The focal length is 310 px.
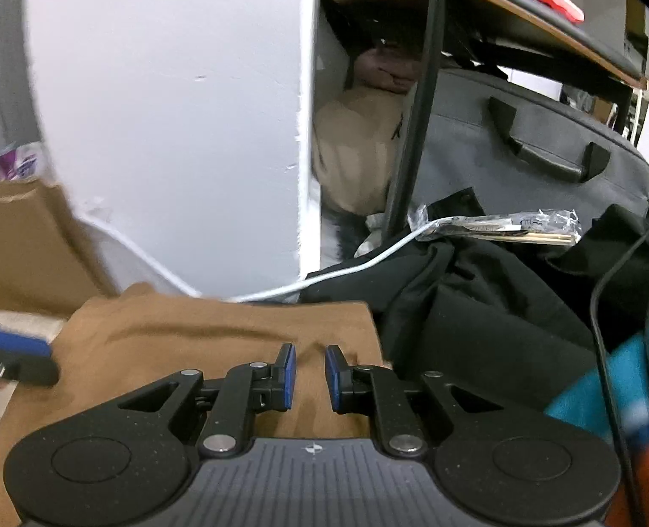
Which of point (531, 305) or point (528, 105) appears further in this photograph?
point (528, 105)

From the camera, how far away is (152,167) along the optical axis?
209 mm

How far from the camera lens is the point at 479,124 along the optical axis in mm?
328

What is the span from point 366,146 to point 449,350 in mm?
346

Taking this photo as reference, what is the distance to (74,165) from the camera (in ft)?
0.65

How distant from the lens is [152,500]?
3.6 cm

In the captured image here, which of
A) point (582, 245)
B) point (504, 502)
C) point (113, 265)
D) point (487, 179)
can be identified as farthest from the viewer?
point (487, 179)

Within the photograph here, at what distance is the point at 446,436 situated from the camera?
2.40 inches

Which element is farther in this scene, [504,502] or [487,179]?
[487,179]

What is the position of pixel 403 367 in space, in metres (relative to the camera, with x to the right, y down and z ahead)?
(0.060, 0.078, 0.228)

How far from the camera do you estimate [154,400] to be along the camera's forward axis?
0.07 metres

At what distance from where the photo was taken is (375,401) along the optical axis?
2.84 inches

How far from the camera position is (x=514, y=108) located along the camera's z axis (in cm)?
30.1

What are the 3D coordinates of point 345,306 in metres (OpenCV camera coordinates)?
(0.016, 0.033, 0.243)

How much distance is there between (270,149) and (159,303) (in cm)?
13.5

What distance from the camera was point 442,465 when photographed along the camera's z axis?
0.155 ft

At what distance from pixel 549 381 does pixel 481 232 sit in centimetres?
21.9

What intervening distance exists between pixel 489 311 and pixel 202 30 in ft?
0.88

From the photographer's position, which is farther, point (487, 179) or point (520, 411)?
point (487, 179)

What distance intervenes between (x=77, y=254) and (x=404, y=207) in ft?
1.18

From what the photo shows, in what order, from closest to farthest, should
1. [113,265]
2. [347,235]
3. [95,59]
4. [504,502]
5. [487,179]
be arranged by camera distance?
[504,502]
[95,59]
[113,265]
[487,179]
[347,235]

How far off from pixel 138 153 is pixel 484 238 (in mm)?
336

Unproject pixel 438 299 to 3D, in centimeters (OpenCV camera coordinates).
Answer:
(8.9, 2.7, 23.7)
